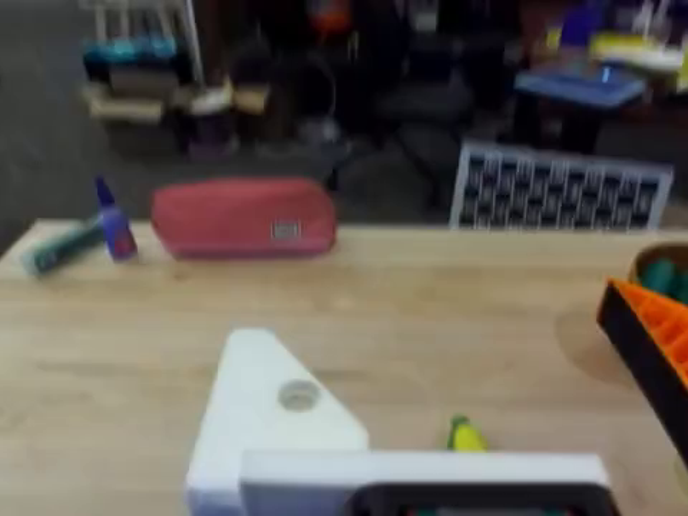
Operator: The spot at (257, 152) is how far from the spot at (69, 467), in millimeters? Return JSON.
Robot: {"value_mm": 2774}
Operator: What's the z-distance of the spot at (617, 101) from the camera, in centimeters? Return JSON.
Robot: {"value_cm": 136.2}
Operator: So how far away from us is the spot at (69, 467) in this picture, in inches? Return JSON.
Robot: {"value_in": 17.7}
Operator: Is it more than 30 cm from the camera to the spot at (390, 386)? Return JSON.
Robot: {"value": true}
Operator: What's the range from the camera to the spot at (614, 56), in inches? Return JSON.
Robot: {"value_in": 65.8}
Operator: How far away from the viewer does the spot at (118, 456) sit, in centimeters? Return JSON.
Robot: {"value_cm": 45.8}
